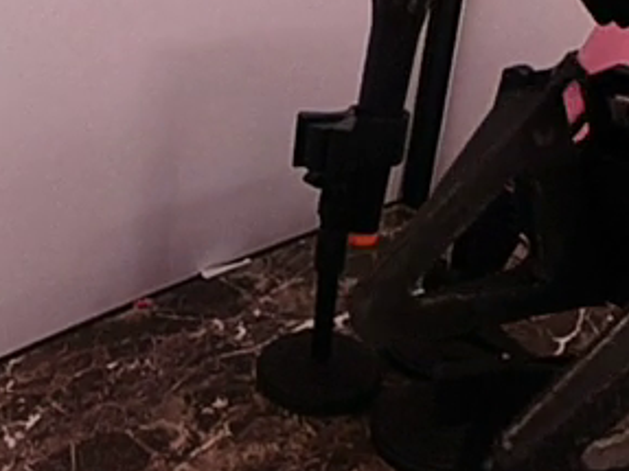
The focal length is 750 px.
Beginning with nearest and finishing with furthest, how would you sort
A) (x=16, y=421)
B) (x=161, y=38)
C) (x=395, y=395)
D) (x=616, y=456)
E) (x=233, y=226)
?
1. (x=616, y=456)
2. (x=16, y=421)
3. (x=395, y=395)
4. (x=161, y=38)
5. (x=233, y=226)

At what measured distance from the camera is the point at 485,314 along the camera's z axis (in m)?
0.201

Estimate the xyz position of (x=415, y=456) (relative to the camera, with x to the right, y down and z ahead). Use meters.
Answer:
(0.077, 0.169, 0.556)

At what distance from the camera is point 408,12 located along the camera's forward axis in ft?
1.732

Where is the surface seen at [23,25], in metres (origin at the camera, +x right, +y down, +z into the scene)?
(-0.239, -0.176, 0.575)

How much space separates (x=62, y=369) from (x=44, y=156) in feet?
0.614

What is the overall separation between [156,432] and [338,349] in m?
0.182

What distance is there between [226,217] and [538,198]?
0.656 meters

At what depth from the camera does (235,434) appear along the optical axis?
1.897 ft

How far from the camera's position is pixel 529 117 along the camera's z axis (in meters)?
0.193

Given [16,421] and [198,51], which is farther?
[198,51]

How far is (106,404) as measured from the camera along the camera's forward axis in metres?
0.599

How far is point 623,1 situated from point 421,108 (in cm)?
89.0

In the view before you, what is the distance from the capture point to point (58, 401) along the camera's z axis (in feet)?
1.951

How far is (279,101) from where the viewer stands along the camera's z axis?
825 millimetres

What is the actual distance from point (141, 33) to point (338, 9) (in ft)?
0.855

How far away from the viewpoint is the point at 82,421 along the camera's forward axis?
577mm

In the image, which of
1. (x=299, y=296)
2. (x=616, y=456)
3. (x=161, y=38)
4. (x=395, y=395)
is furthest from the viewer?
(x=299, y=296)

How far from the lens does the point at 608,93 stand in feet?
0.630

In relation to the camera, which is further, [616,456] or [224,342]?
[224,342]

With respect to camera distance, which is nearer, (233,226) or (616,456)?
(616,456)

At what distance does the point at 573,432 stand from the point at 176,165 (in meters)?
0.667

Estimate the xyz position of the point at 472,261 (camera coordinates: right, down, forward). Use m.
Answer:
(0.045, 0.007, 0.210)
